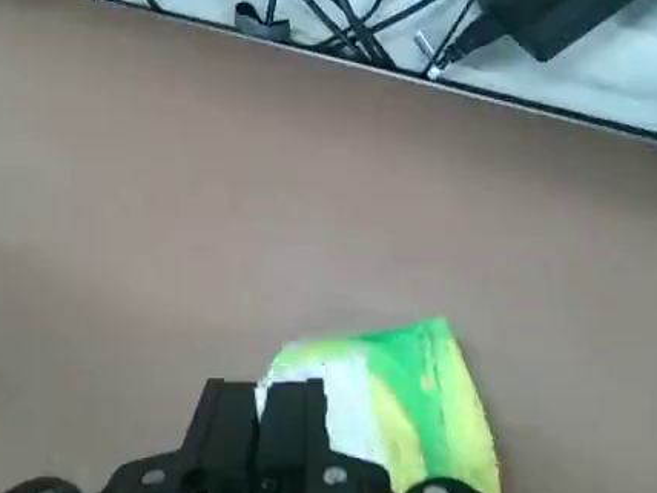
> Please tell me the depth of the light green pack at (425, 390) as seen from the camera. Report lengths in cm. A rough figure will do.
30 centimeters.
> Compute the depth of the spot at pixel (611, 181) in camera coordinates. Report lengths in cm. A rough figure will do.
37 centimeters.
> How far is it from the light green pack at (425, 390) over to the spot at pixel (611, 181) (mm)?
177 millimeters.
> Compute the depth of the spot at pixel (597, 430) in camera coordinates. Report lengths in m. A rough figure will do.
0.34 meters.
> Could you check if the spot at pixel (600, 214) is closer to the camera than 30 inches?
Yes.
